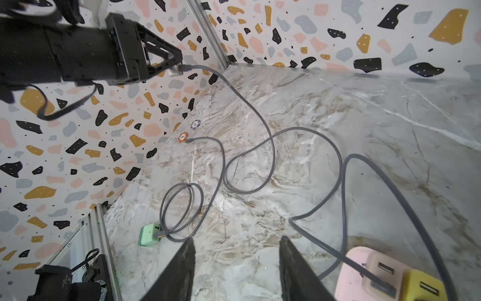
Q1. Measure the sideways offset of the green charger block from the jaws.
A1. 21.3 cm to the left.

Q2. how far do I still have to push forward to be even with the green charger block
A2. Around 20.5 cm to go.

